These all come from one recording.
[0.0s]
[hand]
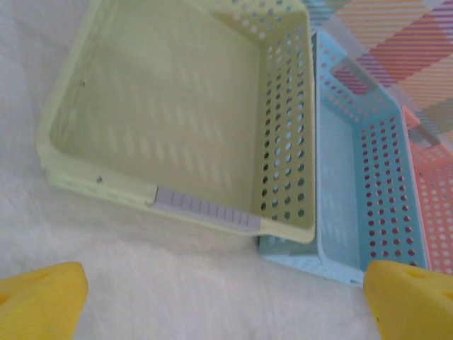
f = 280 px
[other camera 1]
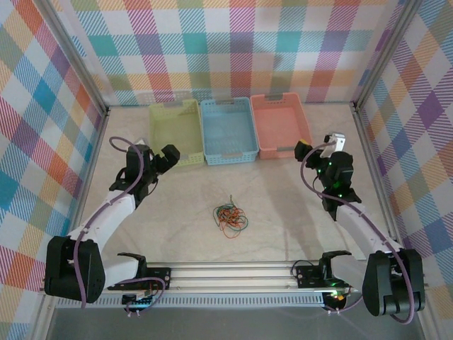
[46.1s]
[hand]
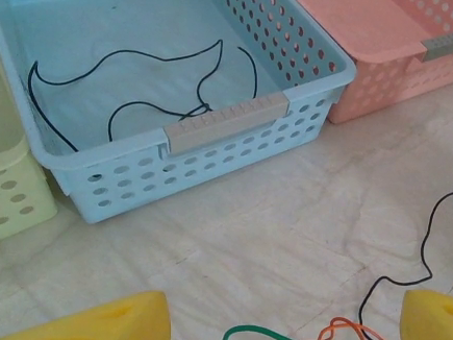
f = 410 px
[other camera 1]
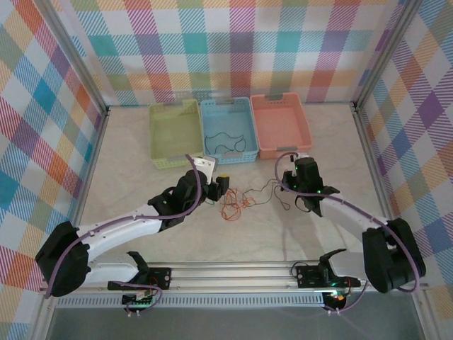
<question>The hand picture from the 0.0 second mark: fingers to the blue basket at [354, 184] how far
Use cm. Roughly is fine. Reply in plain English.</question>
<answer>approx 41 cm</answer>
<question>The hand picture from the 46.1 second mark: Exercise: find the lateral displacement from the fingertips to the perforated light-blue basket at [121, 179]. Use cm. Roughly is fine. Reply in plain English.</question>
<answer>Close to 10 cm left.</answer>
